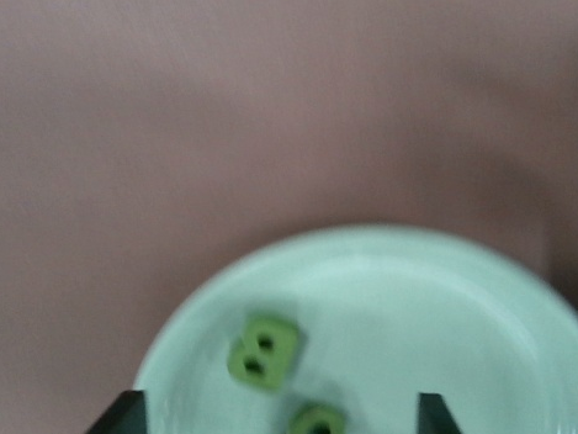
what is distance of the surface at [81, 152] to the camera 20.1 centimeters
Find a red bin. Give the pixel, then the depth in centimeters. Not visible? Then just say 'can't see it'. can't see it
If I'm looking through this camera, how far away is the surface at [503, 433]? 19.9 centimeters
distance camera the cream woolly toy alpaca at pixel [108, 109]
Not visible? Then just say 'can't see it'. can't see it
